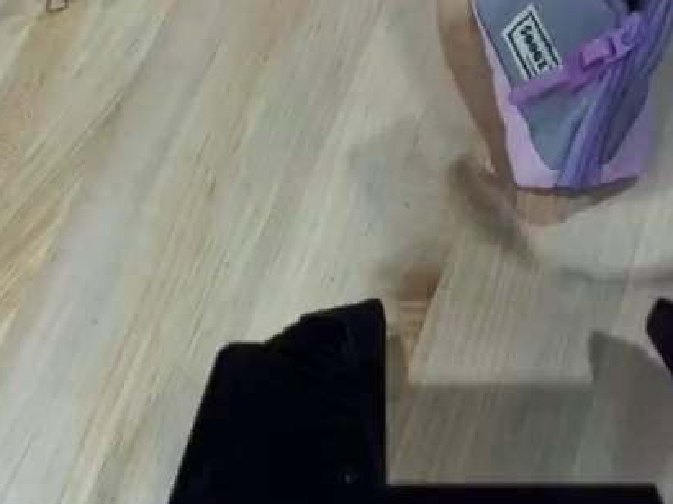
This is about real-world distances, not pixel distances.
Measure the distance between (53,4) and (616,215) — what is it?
1.258 feet

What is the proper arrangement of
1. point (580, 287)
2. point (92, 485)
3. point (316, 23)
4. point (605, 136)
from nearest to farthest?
point (605, 136) < point (580, 287) < point (92, 485) < point (316, 23)

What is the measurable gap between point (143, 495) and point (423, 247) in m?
0.197

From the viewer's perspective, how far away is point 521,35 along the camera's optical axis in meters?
0.284

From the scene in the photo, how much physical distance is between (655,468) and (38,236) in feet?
1.198

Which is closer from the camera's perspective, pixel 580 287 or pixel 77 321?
pixel 580 287

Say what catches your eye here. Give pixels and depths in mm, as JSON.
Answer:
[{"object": "bag", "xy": [580, 74], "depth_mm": 260}]

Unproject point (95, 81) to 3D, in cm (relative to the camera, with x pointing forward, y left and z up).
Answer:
(40.2, 15.4, 11.0)

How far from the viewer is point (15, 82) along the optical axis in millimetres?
414

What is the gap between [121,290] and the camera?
0.354 meters

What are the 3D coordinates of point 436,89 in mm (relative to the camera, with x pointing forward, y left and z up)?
(350, -59, 95)

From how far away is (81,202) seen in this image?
14.85 inches

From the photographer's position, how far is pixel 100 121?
391 millimetres

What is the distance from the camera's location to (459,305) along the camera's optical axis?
0.310m

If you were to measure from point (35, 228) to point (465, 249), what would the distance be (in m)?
0.260

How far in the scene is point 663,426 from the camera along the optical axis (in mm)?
273

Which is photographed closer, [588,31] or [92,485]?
[588,31]

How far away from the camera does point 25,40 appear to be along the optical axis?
0.424 meters
